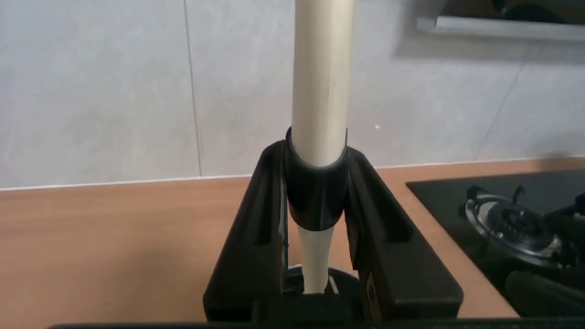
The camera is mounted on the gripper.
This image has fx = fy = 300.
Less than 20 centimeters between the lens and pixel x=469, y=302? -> no
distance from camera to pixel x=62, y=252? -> 47.6 centimeters
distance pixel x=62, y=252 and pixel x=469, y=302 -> 67.9 centimeters
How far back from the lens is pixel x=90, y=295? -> 42.5 centimeters
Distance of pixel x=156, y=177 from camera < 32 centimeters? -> no
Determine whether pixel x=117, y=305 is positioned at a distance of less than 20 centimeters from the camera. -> no
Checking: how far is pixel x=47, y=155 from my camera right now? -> 61.9 centimeters
